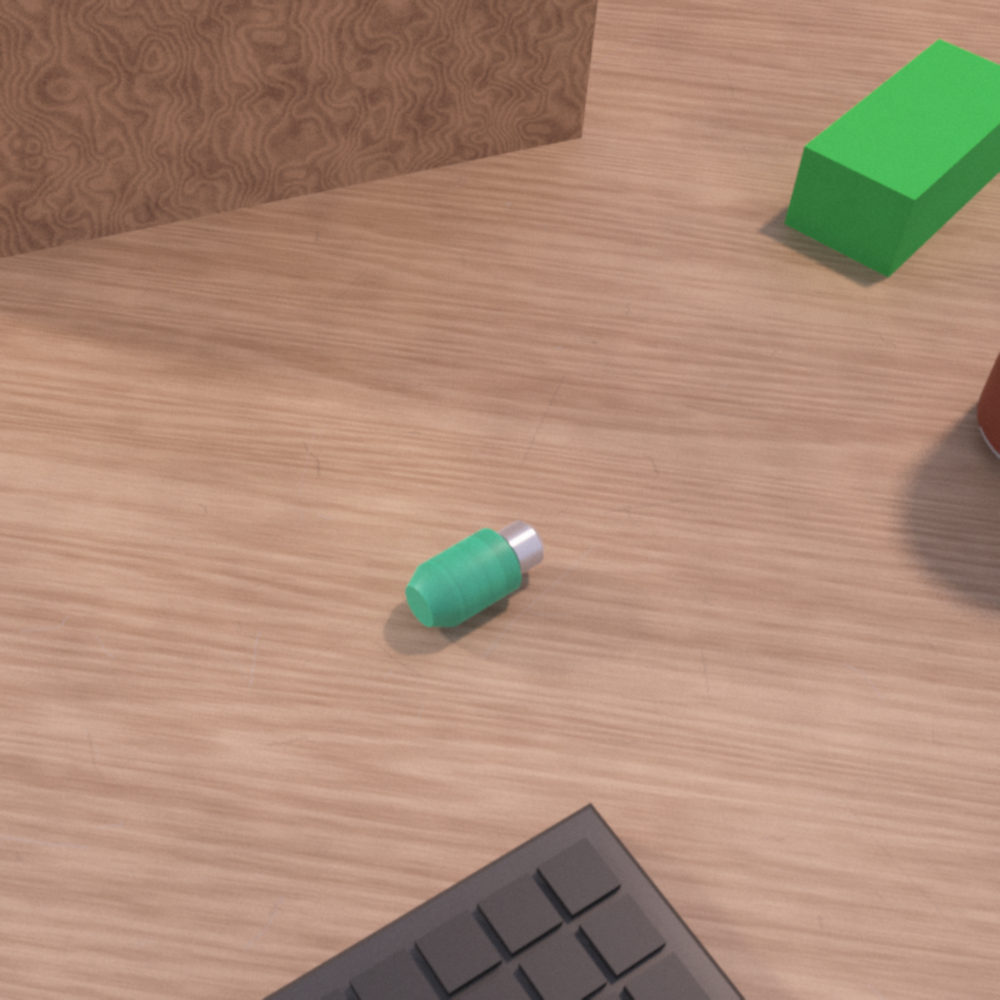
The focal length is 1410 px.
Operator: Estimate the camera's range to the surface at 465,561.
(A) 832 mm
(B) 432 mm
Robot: B
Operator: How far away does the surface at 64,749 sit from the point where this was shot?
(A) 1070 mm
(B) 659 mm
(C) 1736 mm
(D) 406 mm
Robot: D
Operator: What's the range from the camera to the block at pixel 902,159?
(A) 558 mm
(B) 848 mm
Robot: A
